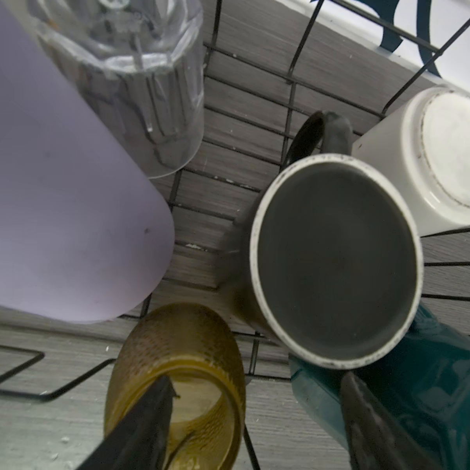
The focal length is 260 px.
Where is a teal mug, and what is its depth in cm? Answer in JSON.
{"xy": [467, 404], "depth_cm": 9.6}
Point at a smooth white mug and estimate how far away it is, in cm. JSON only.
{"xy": [436, 149], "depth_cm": 15.1}
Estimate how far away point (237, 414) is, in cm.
11.5
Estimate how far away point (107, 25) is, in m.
0.102
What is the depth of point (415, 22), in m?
0.297
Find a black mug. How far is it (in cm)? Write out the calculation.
Pixel: (318, 270)
Opposite edges: (275, 340), (388, 180)
Size in the image = √((388 − 275)² + (340 − 180)²) = 196 px
Physical size ≈ 8.1 cm
Distance from the camera = focal length × physical size / size in the image = 260 × 8.1 / 196 = 10.7 cm
